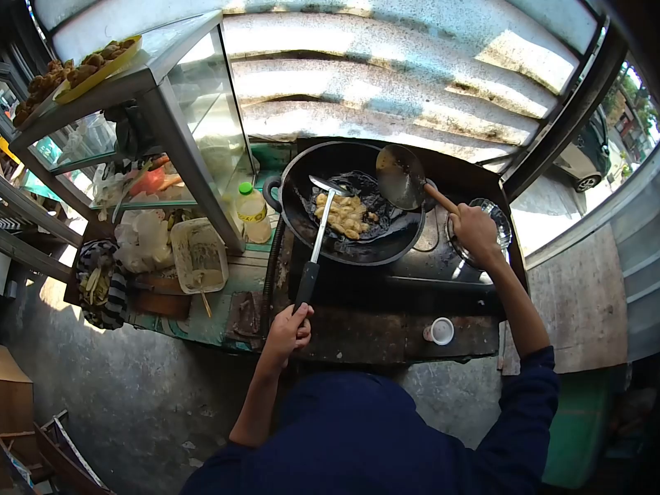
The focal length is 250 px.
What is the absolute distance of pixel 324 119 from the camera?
64.9cm

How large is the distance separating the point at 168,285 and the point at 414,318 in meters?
0.743

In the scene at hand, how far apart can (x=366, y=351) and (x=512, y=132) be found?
0.789 meters

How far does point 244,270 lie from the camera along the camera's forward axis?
70.9cm

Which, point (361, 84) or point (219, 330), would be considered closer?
point (361, 84)

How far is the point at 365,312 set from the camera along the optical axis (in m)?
0.691

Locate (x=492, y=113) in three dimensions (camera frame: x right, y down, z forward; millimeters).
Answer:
(464, -371, 528)

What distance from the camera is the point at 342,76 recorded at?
19.98 inches

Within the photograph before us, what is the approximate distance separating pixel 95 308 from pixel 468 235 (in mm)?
971

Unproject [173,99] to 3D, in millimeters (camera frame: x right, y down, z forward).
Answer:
(-207, -208, 256)

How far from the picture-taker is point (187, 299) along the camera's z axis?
2.136 feet

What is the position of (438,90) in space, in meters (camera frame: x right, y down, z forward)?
(0.277, -0.383, 0.497)

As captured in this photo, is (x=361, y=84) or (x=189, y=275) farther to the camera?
(x=189, y=275)

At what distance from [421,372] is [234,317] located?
4.002 ft

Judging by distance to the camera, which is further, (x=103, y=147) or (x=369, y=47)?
(x=103, y=147)

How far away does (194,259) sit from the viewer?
2.220ft

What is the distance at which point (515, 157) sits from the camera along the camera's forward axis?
0.669 meters

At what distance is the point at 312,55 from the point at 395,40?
190 mm

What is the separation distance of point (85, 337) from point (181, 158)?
186.2 cm

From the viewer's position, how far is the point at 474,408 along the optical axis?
48.33 inches

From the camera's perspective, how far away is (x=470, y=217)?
38.2 centimetres
